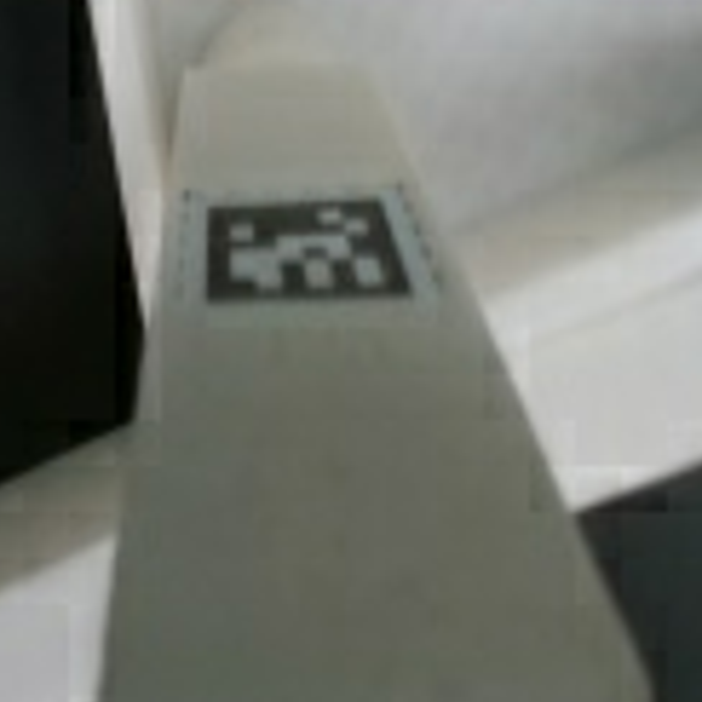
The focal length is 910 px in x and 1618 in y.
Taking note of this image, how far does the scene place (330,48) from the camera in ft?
0.579

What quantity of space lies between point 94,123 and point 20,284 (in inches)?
0.95

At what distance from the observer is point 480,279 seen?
0.173 meters

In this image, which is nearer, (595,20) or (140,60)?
(140,60)

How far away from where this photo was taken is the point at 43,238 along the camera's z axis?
0.176m

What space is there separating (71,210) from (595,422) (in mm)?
103

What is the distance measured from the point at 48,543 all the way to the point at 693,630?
0.479 ft

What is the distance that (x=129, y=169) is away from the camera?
14.8cm

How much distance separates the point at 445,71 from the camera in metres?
0.182

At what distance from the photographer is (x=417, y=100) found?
0.598ft

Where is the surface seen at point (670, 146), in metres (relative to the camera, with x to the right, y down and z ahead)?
(0.064, -0.023, 0.192)

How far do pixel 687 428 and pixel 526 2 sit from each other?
0.179 ft

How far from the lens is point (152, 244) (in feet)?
0.497

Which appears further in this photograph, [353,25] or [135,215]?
[353,25]

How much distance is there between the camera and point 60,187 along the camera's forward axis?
0.175 meters

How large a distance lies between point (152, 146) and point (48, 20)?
0.115 ft

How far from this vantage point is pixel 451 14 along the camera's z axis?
0.590 feet

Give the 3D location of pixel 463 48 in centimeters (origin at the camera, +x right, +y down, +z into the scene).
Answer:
(2.2, -3.3, 18.2)

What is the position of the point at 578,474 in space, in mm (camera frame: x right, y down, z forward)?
(42, 13, 174)

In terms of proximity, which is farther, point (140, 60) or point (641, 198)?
point (641, 198)

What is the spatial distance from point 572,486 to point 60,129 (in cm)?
10.5
